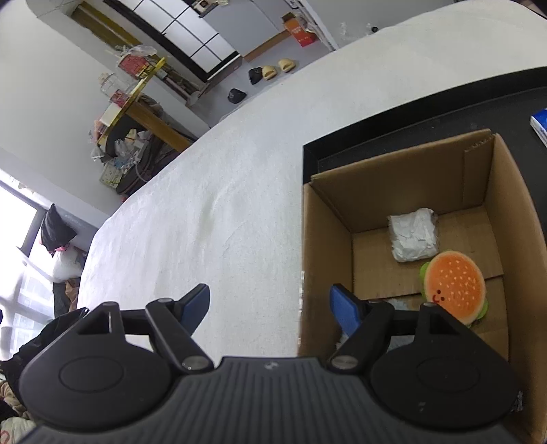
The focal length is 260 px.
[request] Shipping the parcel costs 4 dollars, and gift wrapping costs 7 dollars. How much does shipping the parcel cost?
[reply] 4 dollars
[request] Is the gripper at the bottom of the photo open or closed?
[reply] Open
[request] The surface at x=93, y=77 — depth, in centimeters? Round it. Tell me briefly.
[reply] Estimated at 106 centimetres.
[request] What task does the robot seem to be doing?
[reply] Picking items from a box
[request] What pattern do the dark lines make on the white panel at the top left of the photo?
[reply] Grid
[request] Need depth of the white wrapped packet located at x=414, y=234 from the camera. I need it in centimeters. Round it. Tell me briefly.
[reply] It's about 17 centimetres away.
